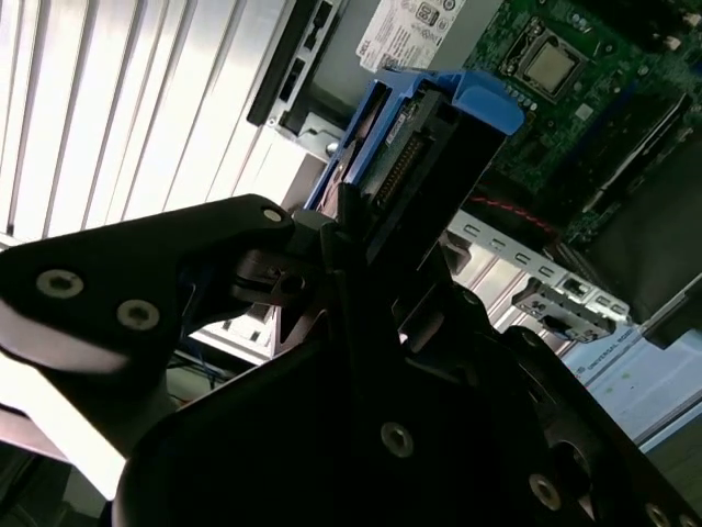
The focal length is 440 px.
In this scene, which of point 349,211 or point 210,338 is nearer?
point 349,211

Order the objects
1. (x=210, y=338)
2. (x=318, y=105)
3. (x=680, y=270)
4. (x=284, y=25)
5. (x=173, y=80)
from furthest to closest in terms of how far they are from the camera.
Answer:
1. (x=210, y=338)
2. (x=173, y=80)
3. (x=680, y=270)
4. (x=318, y=105)
5. (x=284, y=25)

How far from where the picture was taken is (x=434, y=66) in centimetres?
26.2

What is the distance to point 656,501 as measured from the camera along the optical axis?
8.3 centimetres

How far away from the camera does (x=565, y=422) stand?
100mm

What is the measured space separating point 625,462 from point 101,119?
20.02 inches

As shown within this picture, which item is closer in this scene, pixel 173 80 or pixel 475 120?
pixel 475 120

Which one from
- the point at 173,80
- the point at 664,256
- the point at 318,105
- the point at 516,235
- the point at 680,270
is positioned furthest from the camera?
the point at 173,80

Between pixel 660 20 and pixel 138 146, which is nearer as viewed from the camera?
pixel 660 20

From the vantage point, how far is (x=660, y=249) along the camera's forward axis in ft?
1.235

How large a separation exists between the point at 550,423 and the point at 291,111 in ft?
0.746

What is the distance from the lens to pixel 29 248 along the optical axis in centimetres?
7.1

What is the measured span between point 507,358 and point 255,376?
2.23 inches

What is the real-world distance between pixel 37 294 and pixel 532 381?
10.6 cm

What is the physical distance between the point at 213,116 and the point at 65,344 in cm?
41.7

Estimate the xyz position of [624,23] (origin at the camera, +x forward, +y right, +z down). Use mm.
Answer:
(362, 232, -200)

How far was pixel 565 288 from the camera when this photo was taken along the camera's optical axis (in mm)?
317

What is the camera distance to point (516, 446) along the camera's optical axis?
0.075m

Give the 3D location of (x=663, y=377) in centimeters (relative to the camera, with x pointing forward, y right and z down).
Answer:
(54.0, 39.4, 14.6)

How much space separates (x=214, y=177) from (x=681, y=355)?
58.7 cm

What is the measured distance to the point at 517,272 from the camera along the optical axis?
0.511m

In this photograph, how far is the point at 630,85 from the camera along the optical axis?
38.6cm

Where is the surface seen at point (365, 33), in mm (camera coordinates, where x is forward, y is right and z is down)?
(253, 9, -134)
